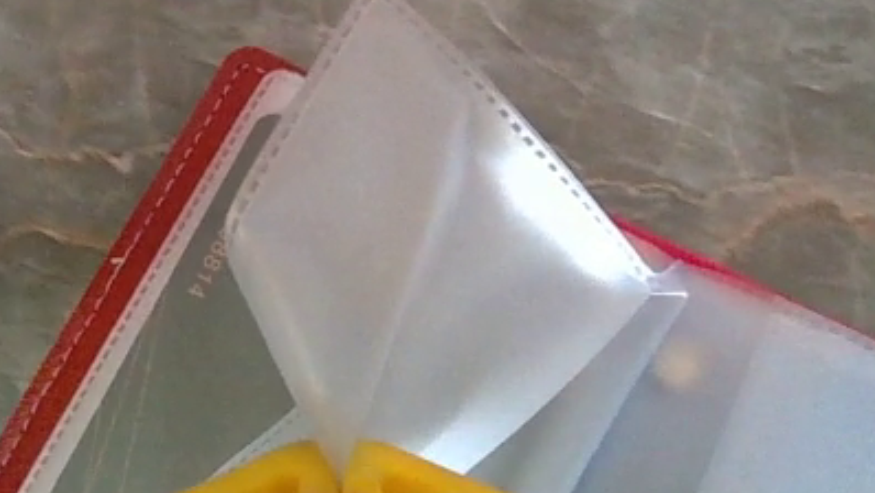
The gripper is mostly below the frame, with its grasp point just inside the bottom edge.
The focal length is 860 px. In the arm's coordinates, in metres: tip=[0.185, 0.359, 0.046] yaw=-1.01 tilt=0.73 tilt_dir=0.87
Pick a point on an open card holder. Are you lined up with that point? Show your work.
Open card holder: pixel (75, 368)
Going straight down, the gripper lands at: (404, 457)
Error right in the image ≈ -0.051 m
Error up in the image ≈ 0.012 m
Image right, in the arm's axes = (cos(yaw), sin(yaw)) = (cos(-1.01), sin(-1.01)) = (0.532, -0.847)
Image up, in the arm's axes = (-sin(yaw), cos(yaw)) = (0.847, 0.532)
Move = error right · image right + error up · image up = -0.051 · (0.532, -0.847) + 0.012 · (0.847, 0.532) = (-0.017, 0.050) m
Target = tip + move = (0.185, 0.359) + (-0.017, 0.050) = (0.168, 0.409) m
Length of the move = √((-0.017)² + 0.050²) = 0.053 m
Lined up (within 0.02 m)? 0.053 ≥ 0.02, so no
